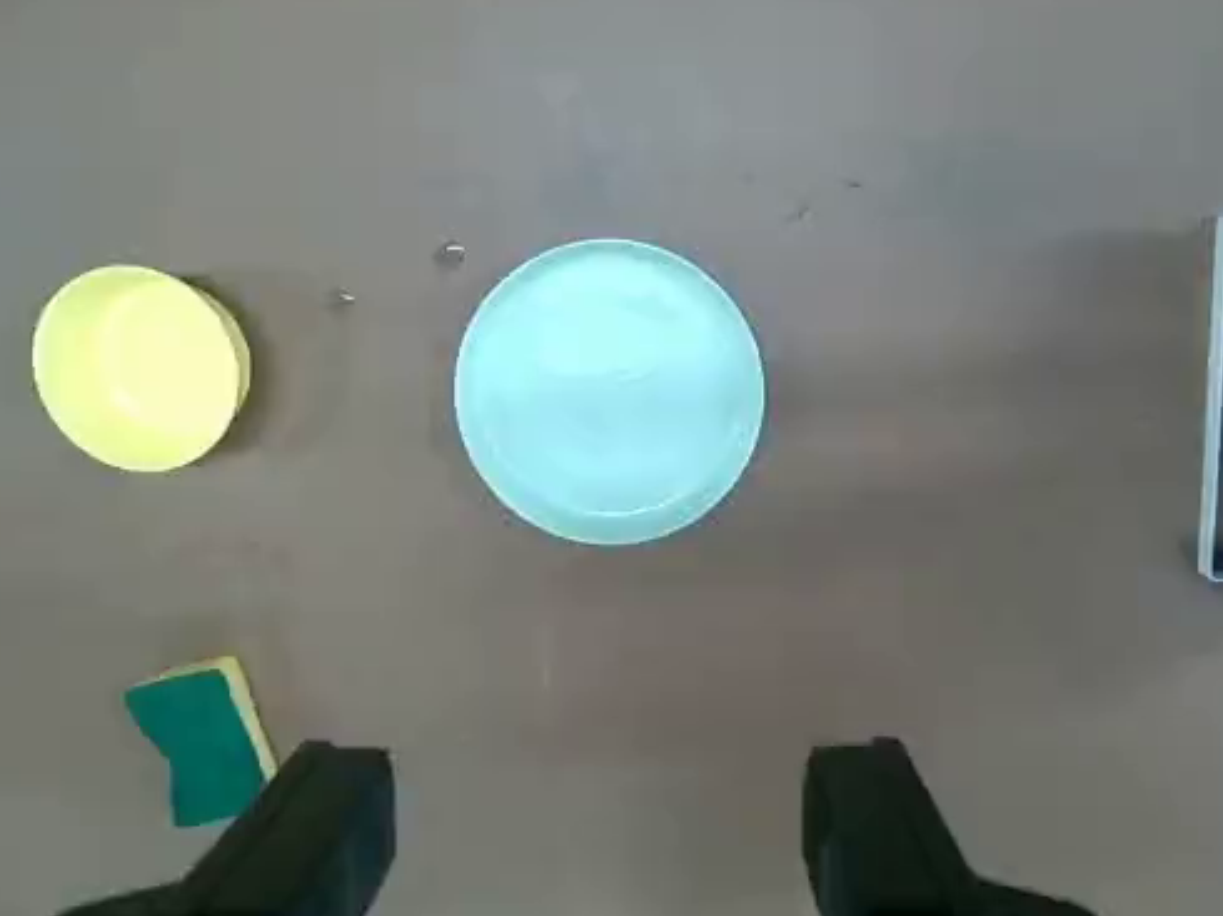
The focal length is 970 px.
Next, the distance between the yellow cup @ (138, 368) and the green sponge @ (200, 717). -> around 22.5 cm
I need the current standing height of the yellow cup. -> around 4.0 cm
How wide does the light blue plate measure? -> around 18.3 cm
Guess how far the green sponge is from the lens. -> around 61.7 cm
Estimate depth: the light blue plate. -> around 58.9 cm
